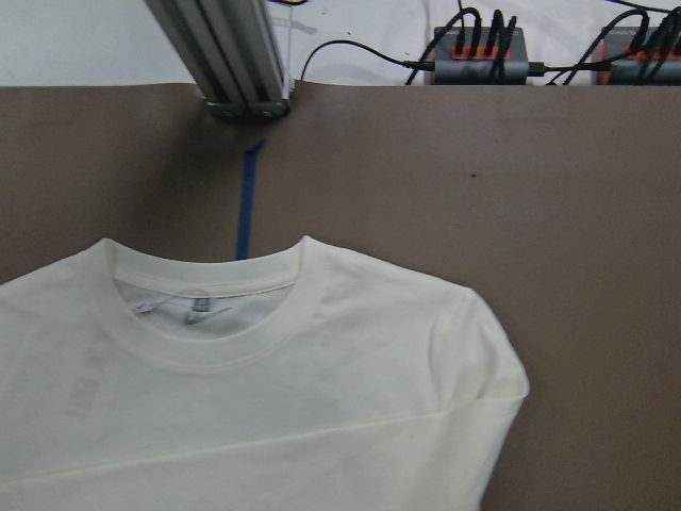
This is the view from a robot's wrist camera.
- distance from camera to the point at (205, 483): 36.9 centimeters
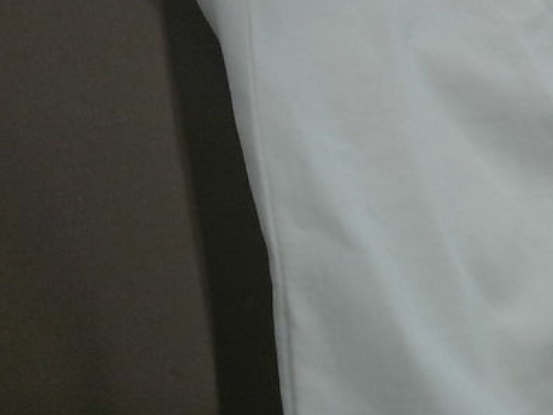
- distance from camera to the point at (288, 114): 20.5 centimeters
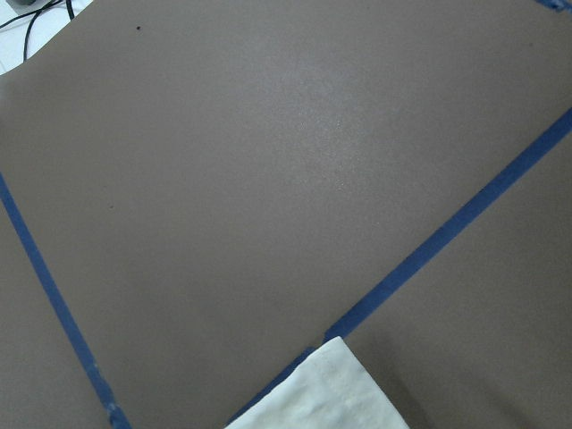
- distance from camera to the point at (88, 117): 36.7 centimeters
